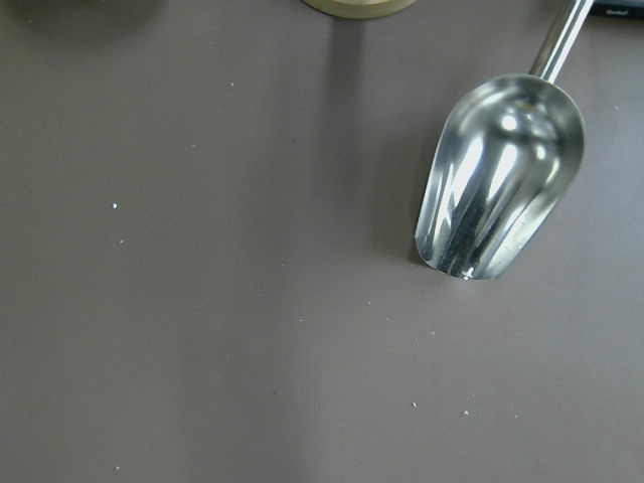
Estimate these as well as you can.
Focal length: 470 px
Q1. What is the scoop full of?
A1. Nothing; the scoop is empty.

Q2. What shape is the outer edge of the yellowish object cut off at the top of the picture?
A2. Curved, like part of a circle.

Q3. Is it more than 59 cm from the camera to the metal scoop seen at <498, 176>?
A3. Nope

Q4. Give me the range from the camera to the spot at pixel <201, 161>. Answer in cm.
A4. 36.1 cm

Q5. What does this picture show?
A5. A shiny silver scoop lies on a dull grey-brown surface dotted with small specks, with parts of other objects at the top edge.

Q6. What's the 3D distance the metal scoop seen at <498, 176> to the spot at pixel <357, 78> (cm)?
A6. 13.1 cm

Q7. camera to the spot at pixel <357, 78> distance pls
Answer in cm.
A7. 36.5 cm

